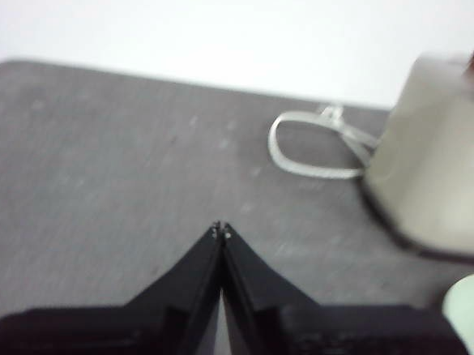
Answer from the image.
The answer for where the toaster near x=425, y=161 is vertically in the image relative to the plate near x=462, y=310 is up.
For the toaster near x=425, y=161 to line up with the gripper, a person would need to move it in this view to the left.
Side of the gripper the plate near x=462, y=310 is on (as seen in the image): right
